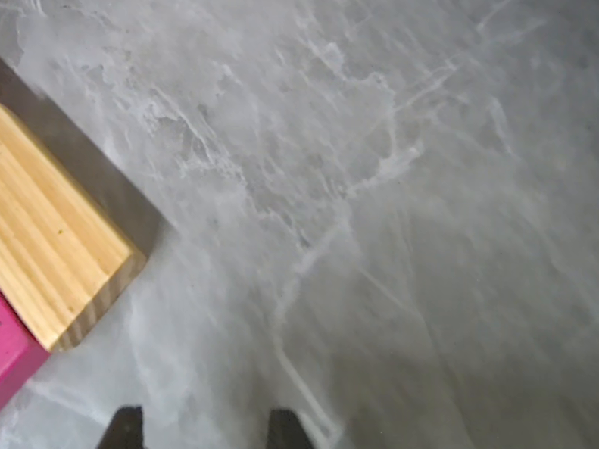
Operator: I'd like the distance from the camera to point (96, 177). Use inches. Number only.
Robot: 5.4
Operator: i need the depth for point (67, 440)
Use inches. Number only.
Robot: 4.9
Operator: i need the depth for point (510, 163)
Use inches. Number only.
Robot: 5.3
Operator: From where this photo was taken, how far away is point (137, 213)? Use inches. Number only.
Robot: 5.3
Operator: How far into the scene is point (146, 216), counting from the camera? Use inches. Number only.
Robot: 5.3
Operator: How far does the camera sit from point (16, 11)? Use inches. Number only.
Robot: 5.8
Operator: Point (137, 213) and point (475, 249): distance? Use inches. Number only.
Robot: 3.3
